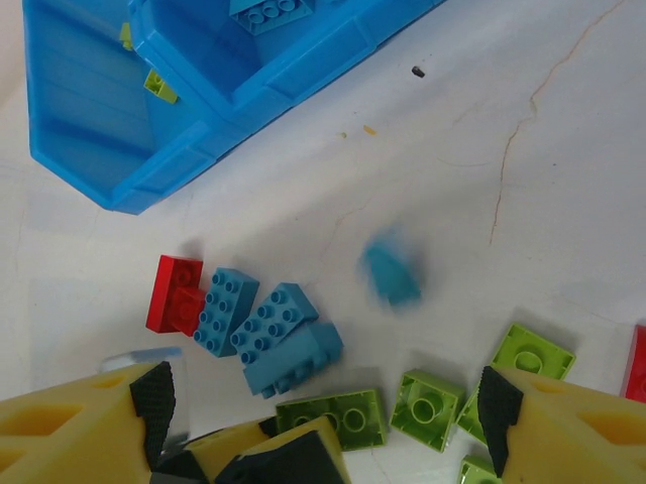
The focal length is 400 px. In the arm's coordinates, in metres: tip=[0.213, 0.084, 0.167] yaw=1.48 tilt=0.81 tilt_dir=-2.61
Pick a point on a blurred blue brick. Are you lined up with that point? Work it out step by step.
Blurred blue brick: at (393, 273)
Where the gripper would land if it went straight down: (471, 339)
Gap right in the picture ≈ -0.045 m
Gap up in the picture ≈ 0.039 m
Picture right, in the arm's axes = (cos(yaw), sin(yaw)) = (cos(1.48), sin(1.48)) = (0.091, 0.996)
Picture up, in the arm's axes = (-sin(yaw), cos(yaw)) = (-0.996, 0.091)
Move = gap right × picture right + gap up × picture up = -0.045 × (0.091, 0.996) + 0.039 × (-0.996, 0.091) = (-0.043, -0.041) m
New position = tip + move = (0.213, 0.084) + (-0.043, -0.041) = (0.170, 0.043) m
Distance to move = √((-0.043)² + (-0.041)²) = 0.059 m
Lined up (within 0.02 m)? 0.059 ≥ 0.02, so no
